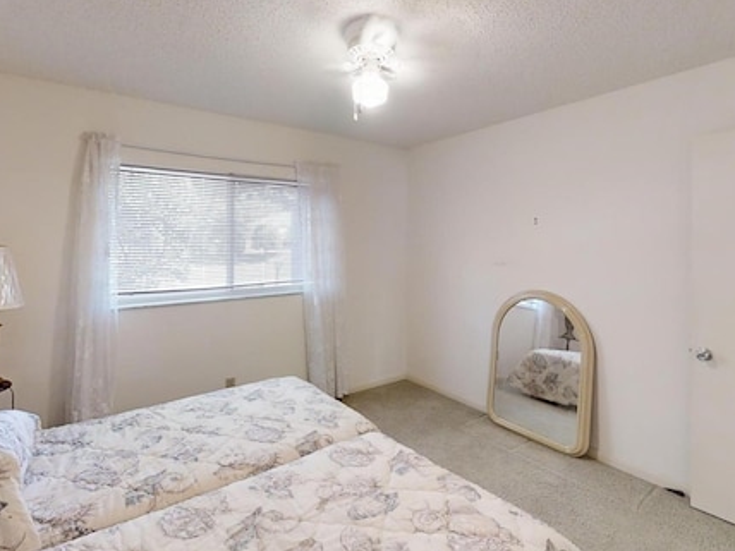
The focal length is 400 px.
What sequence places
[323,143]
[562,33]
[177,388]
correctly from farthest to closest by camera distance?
[323,143], [177,388], [562,33]

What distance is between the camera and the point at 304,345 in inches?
139

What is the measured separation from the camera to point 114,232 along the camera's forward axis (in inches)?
104

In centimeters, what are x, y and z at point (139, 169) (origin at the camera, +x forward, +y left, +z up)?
(277, 154, 72)

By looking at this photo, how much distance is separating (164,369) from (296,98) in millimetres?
2104

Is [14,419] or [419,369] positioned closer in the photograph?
[14,419]

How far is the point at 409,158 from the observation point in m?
4.12

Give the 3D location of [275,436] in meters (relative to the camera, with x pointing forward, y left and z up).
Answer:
(1.73, 0.40, -0.70)

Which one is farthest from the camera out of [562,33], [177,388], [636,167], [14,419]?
[177,388]

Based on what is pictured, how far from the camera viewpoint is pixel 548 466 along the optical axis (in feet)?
8.36

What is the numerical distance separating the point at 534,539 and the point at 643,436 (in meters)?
1.80

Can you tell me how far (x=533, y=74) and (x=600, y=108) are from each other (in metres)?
0.62

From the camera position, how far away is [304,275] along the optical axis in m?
3.46

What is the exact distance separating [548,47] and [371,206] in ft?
7.04

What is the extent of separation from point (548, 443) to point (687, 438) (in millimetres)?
805

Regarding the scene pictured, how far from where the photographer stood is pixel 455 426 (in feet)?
10.3

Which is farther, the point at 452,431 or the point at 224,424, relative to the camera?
the point at 452,431

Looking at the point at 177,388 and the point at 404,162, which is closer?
the point at 177,388

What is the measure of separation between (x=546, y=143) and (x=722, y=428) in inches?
78.7

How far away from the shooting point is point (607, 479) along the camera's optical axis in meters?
2.39

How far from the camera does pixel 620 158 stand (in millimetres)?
2506

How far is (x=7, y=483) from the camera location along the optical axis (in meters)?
1.19

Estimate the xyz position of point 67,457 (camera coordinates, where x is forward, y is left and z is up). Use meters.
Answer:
(1.55, 1.16, -0.71)
